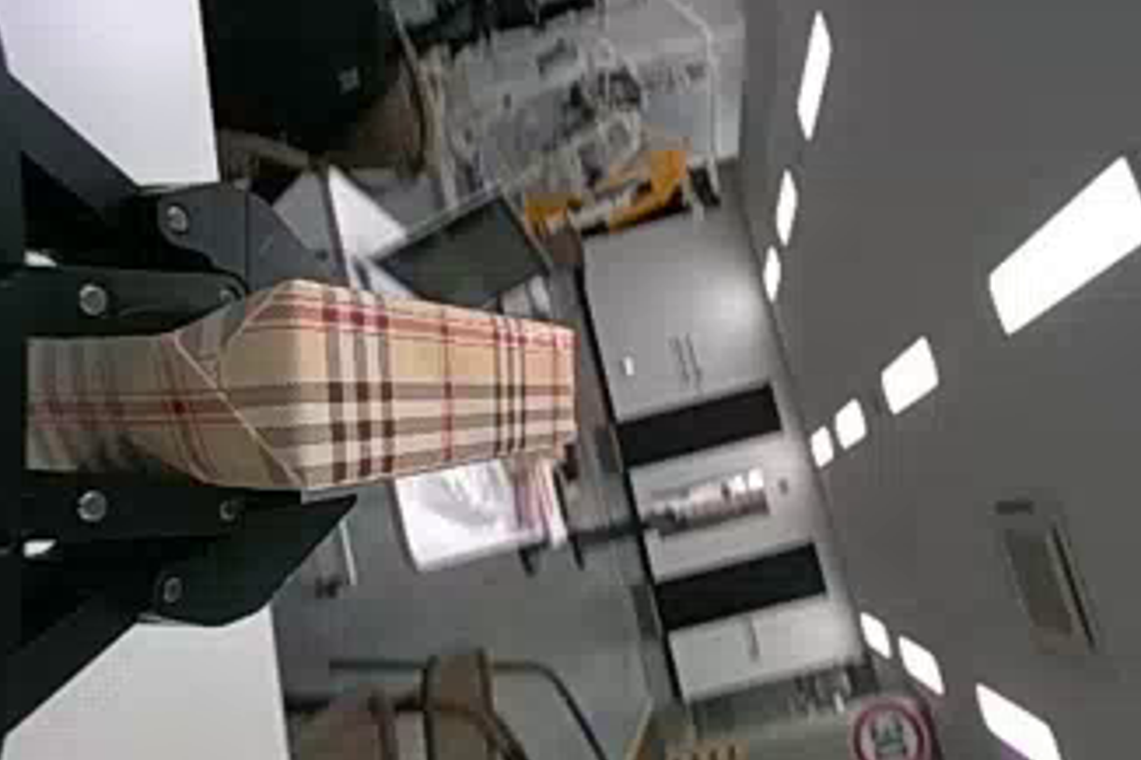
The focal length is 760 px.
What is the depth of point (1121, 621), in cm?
324.0
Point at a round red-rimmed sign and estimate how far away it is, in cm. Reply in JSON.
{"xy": [890, 726], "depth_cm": 435.6}
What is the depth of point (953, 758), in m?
6.660
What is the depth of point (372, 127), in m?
1.409
